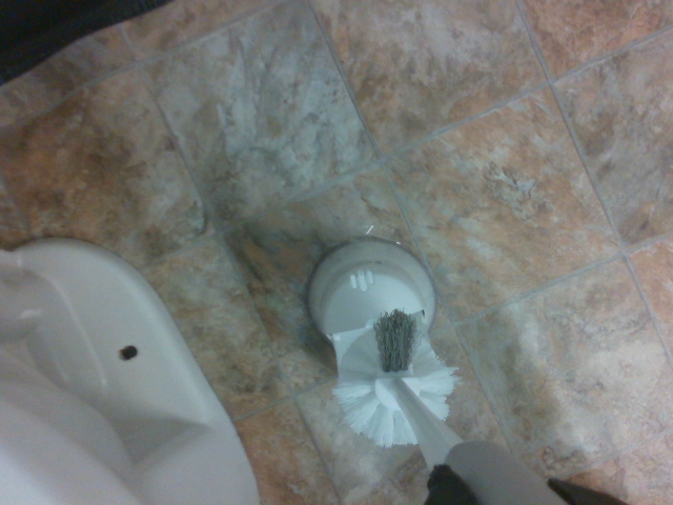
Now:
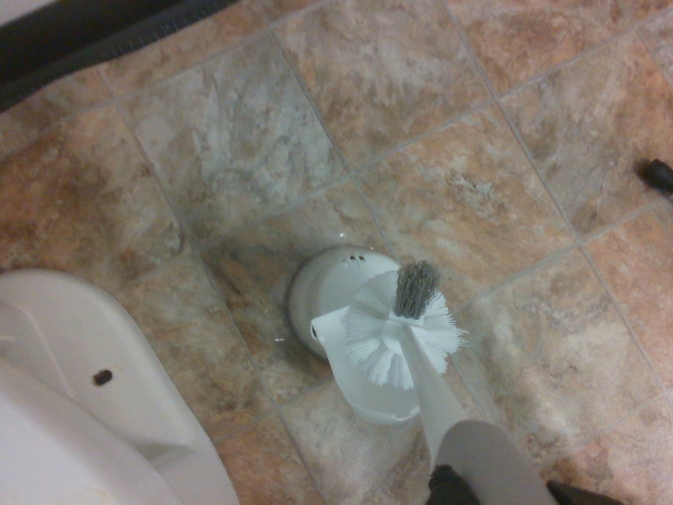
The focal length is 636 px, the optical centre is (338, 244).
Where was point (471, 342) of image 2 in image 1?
[494, 349]
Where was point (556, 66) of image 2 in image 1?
[624, 47]
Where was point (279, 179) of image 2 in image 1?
[305, 161]
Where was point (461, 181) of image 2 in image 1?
[500, 176]
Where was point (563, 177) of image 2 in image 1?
[616, 177]
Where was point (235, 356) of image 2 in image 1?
[255, 341]
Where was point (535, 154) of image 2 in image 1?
[588, 149]
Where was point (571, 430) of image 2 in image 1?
[589, 447]
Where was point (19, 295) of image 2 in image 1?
[46, 265]
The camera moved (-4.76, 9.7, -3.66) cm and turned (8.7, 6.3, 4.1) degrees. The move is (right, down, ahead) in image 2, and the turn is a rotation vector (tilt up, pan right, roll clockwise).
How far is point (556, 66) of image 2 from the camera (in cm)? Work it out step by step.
Match in image 1: (624, 47)
Lens distortion: small
With the camera's turn undone = (624, 47) rotated by (-8.7, -6.3, -4.1) degrees = (525, 139)
Shift in y = 139 − 66 = 73 px
Pixels from centre = 139 − 244 = -105 px
Depth = (focal length × move down − pixels from centre × move ahead) / shift = (636 × 9.7 − (-105) × (-3.66)) / 73 = (6169.2 − 384.3) / 73 = 5784.9 / 73 = 79.2 cm
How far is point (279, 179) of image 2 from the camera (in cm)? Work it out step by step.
Match in image 1: (305, 161)
Lens distortion: small
With the camera's turn undone = (305, 161) rotated by (-8.7, -6.3, -4.1) degrees = (232, 263)
Shift in y = 263 − 179 = 84 px
Pixels from centre = 263 − 244 = 19 px
Depth = (focal length × move down − pixels from centre × move ahead) / shift = (636 × 9.7 − 19 × (-3.66)) / 84 = (6169.2 − (-69.54)) / 84 = 6238.74 / 84 = 74.3 cm
